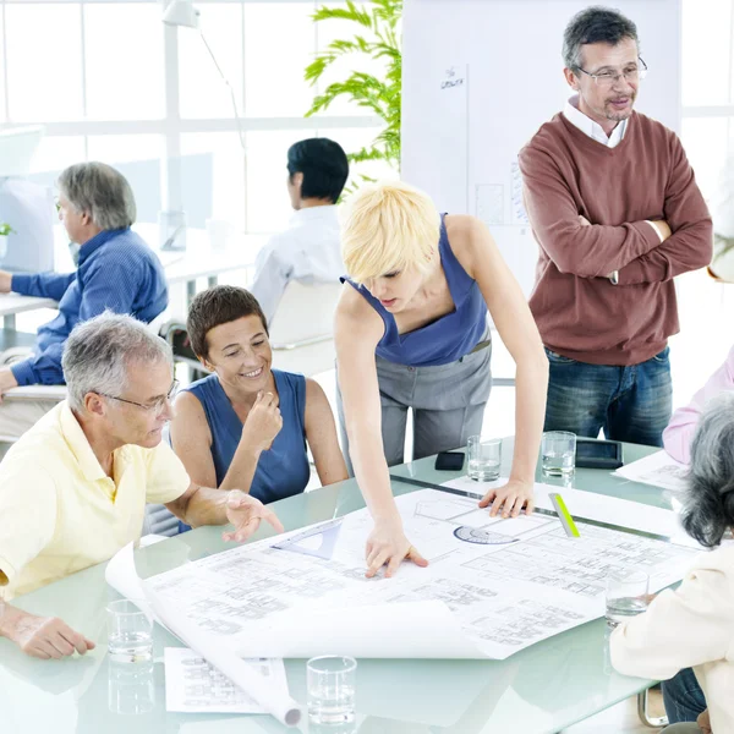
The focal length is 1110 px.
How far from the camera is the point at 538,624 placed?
63.7 inches

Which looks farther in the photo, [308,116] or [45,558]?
[308,116]

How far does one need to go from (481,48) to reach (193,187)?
96.7 inches

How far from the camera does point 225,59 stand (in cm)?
702

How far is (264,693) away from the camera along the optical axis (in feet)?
4.59

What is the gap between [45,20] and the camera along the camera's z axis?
6625 millimetres

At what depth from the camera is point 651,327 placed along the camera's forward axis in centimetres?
281

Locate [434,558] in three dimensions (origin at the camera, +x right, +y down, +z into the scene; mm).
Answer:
(115, 324, 1875)

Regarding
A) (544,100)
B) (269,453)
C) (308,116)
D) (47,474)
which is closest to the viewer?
(47,474)

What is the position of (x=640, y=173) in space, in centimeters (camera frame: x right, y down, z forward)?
(69, -49, 278)

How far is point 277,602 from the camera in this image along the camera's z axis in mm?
1697

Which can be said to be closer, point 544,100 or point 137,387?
point 137,387

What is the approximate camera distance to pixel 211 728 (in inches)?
53.8

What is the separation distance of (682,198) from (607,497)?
37.1 inches

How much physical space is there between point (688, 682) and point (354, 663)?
0.88 metres

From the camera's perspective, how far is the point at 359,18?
5.71 meters

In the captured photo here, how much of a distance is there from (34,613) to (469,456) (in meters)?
1.00

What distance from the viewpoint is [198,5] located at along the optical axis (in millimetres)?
6895

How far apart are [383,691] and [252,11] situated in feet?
20.1

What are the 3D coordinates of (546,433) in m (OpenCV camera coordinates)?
(0.39, 0.15, 2.44)

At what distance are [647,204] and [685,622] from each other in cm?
156

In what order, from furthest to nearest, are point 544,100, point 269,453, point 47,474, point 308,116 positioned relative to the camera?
point 308,116
point 544,100
point 269,453
point 47,474

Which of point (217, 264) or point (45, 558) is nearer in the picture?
point (45, 558)
